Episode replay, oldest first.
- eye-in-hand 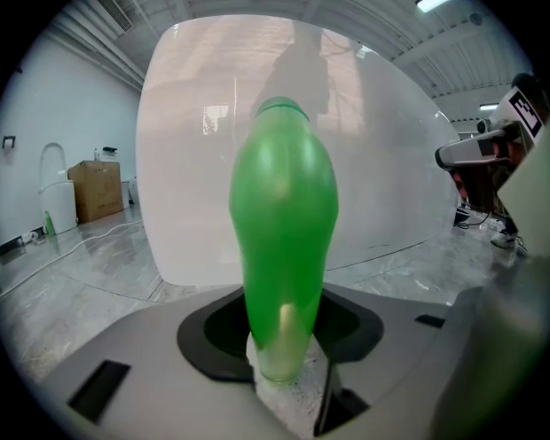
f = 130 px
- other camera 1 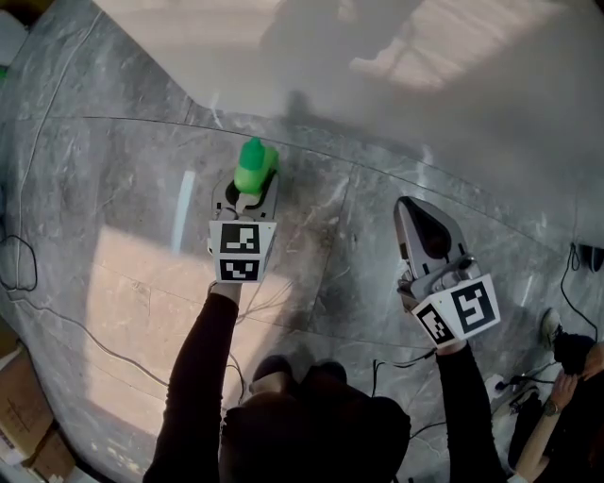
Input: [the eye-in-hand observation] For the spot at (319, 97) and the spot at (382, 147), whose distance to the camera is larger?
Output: Looks like the spot at (382, 147).
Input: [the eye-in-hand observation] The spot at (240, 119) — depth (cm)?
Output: The depth is 17.6cm.
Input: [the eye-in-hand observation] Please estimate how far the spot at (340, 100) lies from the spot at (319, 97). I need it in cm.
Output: Around 4.3cm.
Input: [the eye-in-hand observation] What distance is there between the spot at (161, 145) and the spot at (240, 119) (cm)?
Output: It comes to 14.5cm.
